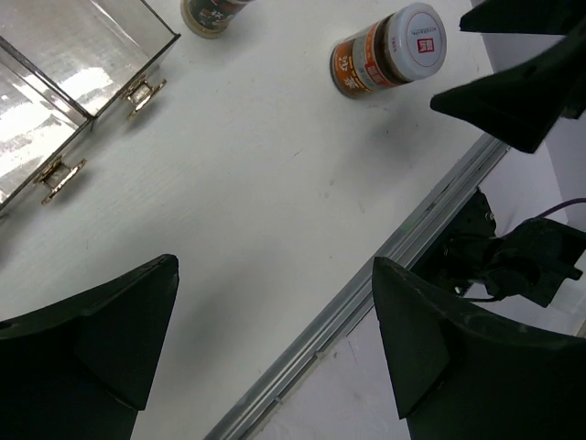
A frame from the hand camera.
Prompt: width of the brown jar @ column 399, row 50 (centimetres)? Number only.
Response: 5.9

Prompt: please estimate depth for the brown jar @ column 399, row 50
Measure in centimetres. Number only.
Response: 29.6

